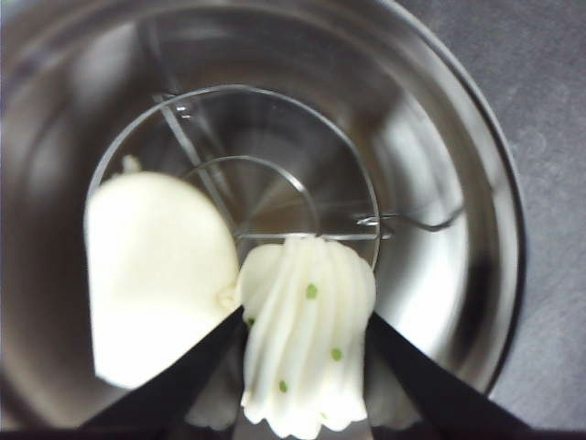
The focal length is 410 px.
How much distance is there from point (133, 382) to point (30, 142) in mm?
105

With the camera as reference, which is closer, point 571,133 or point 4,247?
point 4,247

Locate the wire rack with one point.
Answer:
(274, 192)

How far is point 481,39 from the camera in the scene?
0.224 meters

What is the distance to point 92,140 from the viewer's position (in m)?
0.181

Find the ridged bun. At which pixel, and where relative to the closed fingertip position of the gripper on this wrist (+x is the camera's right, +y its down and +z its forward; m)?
[307,345], offset (0.001, 0.001, -0.024)

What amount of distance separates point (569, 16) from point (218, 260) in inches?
8.93

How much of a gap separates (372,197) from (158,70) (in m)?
0.125

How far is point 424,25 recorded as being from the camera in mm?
221

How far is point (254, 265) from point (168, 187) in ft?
0.222

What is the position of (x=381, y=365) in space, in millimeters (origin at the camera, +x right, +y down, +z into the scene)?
(18, 32, 91)

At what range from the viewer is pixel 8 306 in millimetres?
183

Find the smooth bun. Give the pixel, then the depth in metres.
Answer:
(155,274), 0.171 metres

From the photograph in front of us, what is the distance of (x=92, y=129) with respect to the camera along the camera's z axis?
0.179 meters

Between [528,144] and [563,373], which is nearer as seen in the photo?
[528,144]

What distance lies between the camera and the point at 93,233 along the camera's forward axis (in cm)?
16.8

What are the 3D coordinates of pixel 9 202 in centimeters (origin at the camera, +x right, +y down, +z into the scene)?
(-11.8, -0.7, 16.8)

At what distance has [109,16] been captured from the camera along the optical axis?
148 millimetres

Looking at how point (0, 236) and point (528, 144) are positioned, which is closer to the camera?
point (0, 236)

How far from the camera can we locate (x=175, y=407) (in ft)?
0.237
